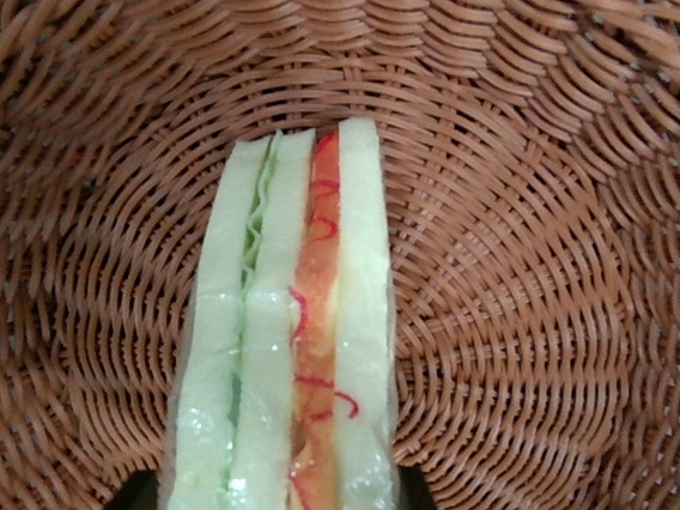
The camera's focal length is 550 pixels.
**Question:** For this image, determine the depth of point (586, 157).
**Answer:** Roughly 17.5 centimetres.

**Question:** what depth is point (278, 457) at
**Answer:** Maybe 11.6 centimetres.

**Question:** what is distance of point (396, 120) to the camera
**Answer:** It's 18.1 centimetres away.

